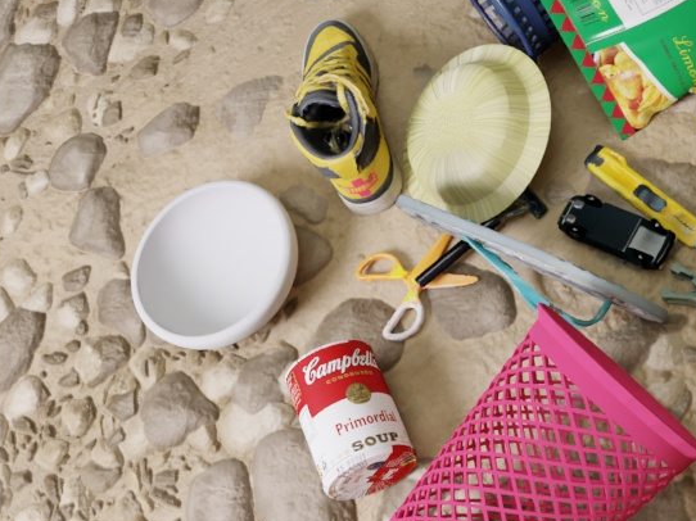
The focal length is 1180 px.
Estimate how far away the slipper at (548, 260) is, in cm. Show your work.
Opposite edges: (397, 202), (667, 319)
True size across the line of sight ≈ 26.2 cm
Apparent size = sqrt((667 - 397)^2 + (319 - 202)^2) = 294 px
Depth = focal length * true size / apparent size = 1180 * 26.2 / 294 = 105.2 cm
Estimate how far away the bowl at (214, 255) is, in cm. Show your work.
Opposite edges: (215, 181), (215, 349)
True size across the line of sight ≈ 16.9 cm
Apparent size = 349 - 181 = 168 px
Depth = focal length * true size / apparent size = 1180 * 16.9 / 168 = 118.7 cm
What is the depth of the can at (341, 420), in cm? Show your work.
Opposite edges: (321, 346), (377, 491)
True size across the line of sight ≈ 14.1 cm
Apparent size = sqrt((377 - 321)^2 + (491 - 346)^2) = 155 px
Depth = focal length * true size / apparent size = 1180 * 14.1 / 155 = 107.3 cm
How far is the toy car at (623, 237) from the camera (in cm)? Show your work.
Opposite edges: (563, 209), (669, 253)
True size across the line of sight ≈ 10.6 cm
Apparent size = sqrt((669 - 563)^2 + (253 - 209)^2) = 115 px
Depth = focal length * true size / apparent size = 1180 * 10.6 / 115 = 108.8 cm
